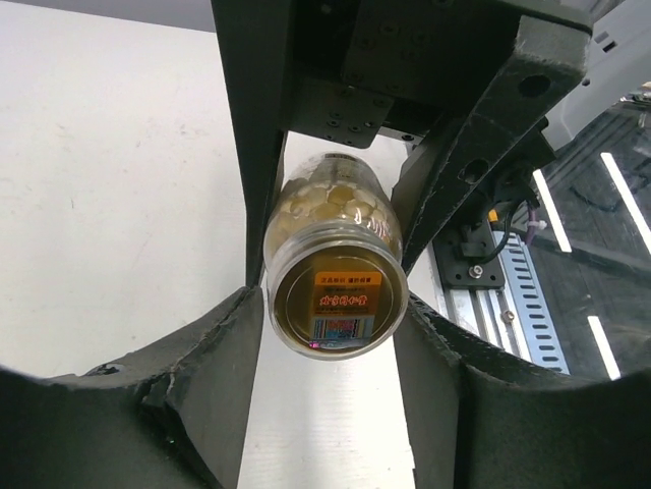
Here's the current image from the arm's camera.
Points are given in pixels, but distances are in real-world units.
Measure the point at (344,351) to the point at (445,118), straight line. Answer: Roughly 3.4 inches in a straight line.
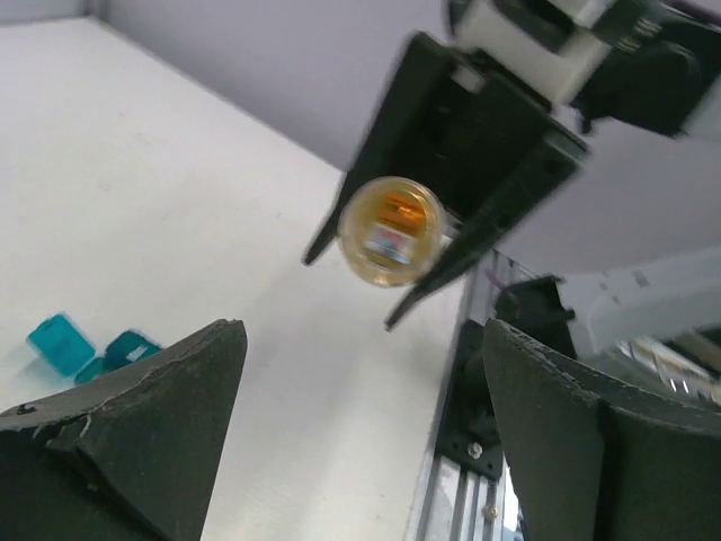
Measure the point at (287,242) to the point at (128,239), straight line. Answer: Roughly 6.6 inches in a straight line.
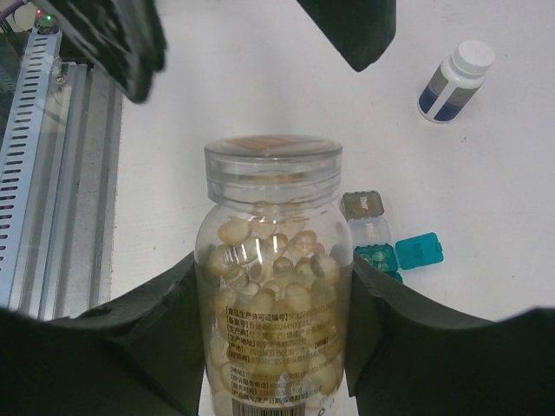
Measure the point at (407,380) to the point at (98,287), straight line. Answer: Roughly 12.6 inches in a straight line.
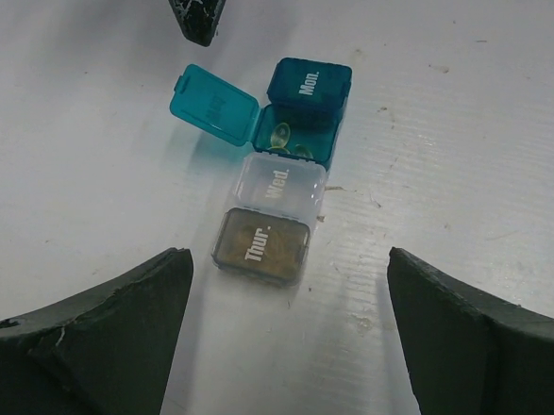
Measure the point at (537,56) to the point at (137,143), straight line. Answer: Roughly 9.1 inches in a straight line.
